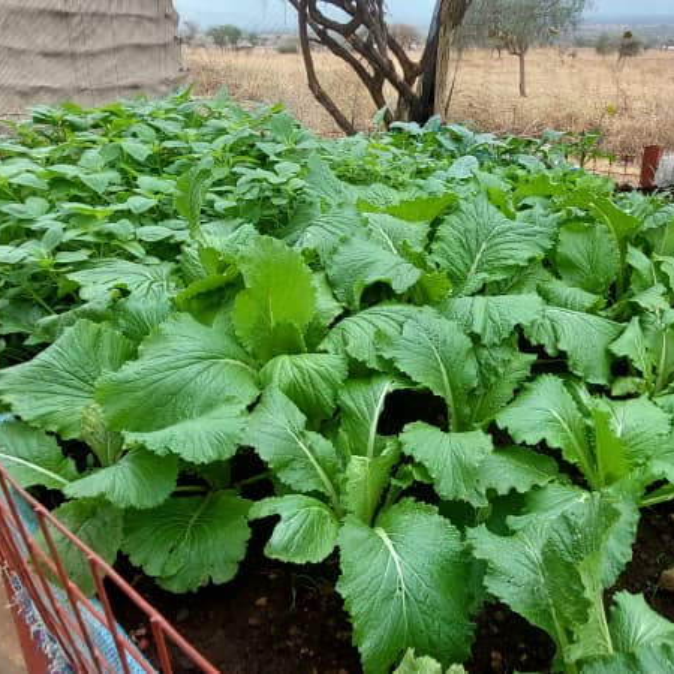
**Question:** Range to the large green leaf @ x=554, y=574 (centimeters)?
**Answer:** The camera is 83.2 cm from the large green leaf @ x=554, y=574.

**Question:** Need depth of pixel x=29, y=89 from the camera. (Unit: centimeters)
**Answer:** Its depth is about 403.2 cm.

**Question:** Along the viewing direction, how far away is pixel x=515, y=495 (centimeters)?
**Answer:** 99.9 cm from the camera.

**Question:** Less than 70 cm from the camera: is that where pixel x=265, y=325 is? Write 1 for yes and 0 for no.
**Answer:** 0

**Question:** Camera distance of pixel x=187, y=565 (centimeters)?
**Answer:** I'd say 91.8 cm.

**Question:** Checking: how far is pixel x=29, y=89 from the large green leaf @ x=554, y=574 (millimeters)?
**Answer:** roughly 4062 mm

